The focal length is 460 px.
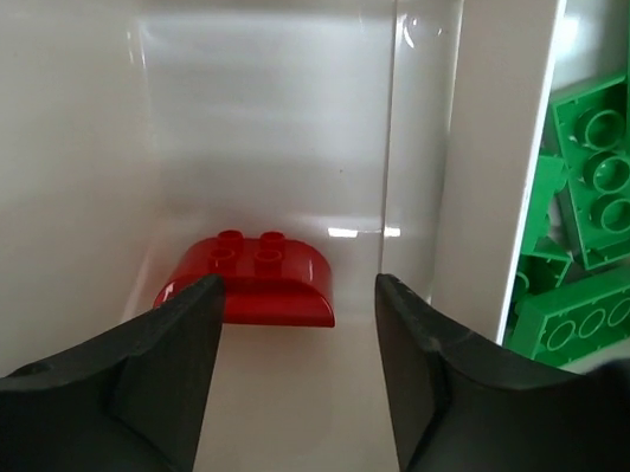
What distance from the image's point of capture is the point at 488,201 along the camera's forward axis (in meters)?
0.123

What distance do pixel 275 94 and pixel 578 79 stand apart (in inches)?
3.99

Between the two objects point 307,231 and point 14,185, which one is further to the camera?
point 307,231

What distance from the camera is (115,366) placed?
0.247 feet

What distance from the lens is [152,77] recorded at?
0.513 ft

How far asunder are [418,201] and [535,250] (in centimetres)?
4.4

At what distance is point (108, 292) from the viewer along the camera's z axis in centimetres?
14.6

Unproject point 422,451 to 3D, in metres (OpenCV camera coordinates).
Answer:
(0.021, 0.043, 0.091)

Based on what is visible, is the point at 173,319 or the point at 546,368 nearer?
the point at 546,368

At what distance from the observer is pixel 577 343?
0.169 m

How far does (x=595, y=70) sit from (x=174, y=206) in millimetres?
153

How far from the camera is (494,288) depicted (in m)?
0.120

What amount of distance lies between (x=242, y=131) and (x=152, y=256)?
5.9 cm

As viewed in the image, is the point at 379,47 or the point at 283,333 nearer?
the point at 379,47

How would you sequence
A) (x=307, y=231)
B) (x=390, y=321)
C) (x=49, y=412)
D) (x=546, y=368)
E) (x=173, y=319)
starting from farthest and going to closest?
(x=307, y=231)
(x=390, y=321)
(x=173, y=319)
(x=546, y=368)
(x=49, y=412)

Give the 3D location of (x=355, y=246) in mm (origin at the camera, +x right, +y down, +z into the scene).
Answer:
(16, 4, 183)

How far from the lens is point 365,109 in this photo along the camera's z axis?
16.0 centimetres

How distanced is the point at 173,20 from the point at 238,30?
2.1cm

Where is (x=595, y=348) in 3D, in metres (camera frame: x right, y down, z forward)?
(0.106, 0.043, 0.172)

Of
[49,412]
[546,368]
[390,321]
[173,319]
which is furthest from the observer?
[390,321]

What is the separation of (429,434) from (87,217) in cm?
10.7

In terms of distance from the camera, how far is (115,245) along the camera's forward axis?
15.0 centimetres

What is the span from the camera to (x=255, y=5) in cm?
14.7
